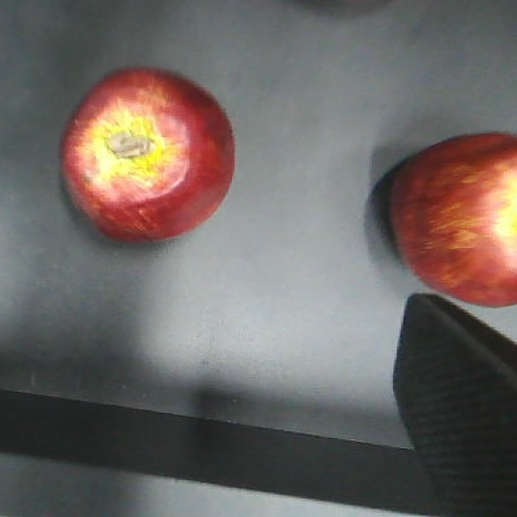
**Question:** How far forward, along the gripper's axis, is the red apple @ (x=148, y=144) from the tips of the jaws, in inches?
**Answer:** roughly 5.3 in

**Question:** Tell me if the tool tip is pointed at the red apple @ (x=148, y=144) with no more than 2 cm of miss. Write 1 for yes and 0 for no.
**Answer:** 1

